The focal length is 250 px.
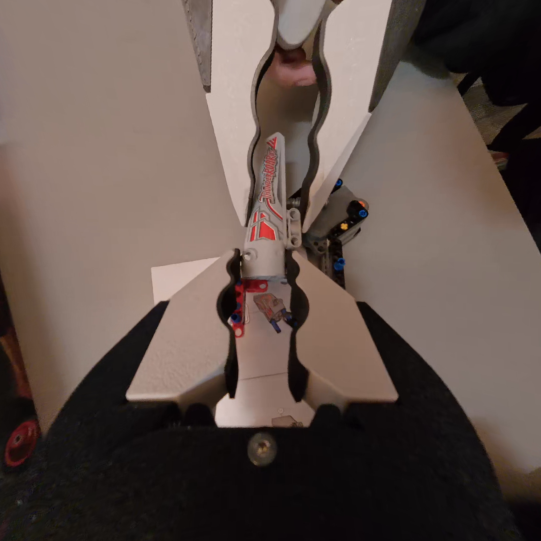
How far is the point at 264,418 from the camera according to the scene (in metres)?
0.185

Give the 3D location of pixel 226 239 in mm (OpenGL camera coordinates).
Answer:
(-38, 25, -208)

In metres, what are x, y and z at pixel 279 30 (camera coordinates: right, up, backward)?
(0.004, 0.119, -0.128)

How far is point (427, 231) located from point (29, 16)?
0.413m

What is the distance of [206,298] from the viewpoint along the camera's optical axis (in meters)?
0.095

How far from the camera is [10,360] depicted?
178mm

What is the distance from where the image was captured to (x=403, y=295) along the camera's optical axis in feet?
0.672

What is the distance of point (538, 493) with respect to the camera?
0.602ft

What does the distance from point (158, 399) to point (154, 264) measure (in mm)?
162

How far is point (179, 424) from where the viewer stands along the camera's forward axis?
6.3 cm

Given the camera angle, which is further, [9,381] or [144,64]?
[144,64]

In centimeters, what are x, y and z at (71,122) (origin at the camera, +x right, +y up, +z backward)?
(-17.7, 13.1, -22.0)

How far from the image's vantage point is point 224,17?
0.101m

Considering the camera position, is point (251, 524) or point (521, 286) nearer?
point (251, 524)

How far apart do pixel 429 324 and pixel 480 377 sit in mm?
55

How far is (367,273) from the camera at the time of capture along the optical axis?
0.679 ft

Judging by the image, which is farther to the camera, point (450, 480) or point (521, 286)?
point (521, 286)

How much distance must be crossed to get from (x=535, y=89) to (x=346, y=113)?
0.287 metres

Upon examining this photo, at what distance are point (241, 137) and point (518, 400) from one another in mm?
273

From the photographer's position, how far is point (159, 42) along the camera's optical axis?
0.770 feet

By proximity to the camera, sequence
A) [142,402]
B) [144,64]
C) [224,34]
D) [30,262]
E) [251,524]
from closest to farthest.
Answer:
[251,524] < [142,402] < [224,34] < [30,262] < [144,64]

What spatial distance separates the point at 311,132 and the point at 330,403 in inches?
4.76

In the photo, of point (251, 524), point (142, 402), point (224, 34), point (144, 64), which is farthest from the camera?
point (144, 64)
